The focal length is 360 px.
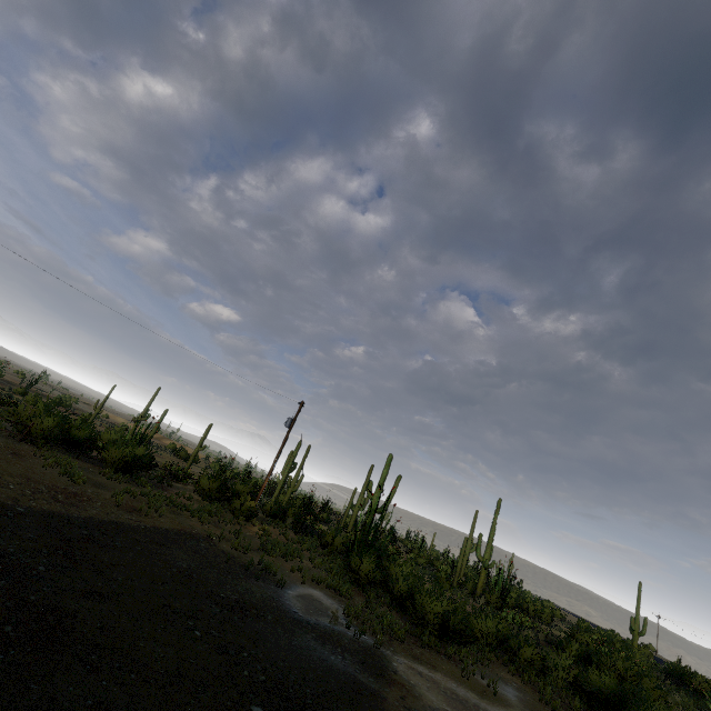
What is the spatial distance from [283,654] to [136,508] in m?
9.74

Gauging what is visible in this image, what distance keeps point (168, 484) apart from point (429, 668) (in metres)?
17.3

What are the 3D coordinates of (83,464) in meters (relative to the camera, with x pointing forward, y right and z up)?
(16.84, -12.87, -5.18)

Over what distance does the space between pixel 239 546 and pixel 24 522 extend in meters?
9.09

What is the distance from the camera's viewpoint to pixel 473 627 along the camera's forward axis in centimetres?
1620

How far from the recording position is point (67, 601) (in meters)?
5.79

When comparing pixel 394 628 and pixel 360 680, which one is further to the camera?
pixel 394 628

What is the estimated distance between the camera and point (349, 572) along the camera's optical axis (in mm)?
17828

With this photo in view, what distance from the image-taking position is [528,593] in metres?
73.4

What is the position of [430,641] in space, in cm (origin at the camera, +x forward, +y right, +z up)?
(1308, 276, -1052)

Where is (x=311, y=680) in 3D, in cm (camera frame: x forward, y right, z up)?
(689, -85, -630)

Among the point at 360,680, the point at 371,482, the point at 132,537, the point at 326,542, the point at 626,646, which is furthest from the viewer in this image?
the point at 626,646

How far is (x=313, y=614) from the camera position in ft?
35.7

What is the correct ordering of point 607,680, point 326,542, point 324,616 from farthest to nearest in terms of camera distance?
1. point 326,542
2. point 607,680
3. point 324,616

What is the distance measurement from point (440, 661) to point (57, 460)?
1651 centimetres

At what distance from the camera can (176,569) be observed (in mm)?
9273

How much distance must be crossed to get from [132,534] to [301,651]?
6235 mm

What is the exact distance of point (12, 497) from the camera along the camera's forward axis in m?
9.38

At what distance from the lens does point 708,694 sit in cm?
2581

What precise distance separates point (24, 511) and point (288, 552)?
11811 millimetres

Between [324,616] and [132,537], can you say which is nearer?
[132,537]

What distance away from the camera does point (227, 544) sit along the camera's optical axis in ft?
48.4

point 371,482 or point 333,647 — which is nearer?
point 333,647
